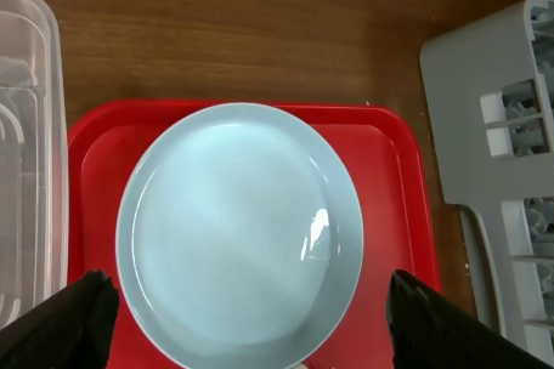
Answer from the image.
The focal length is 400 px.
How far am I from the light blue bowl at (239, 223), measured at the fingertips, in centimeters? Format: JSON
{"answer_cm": 19.1}
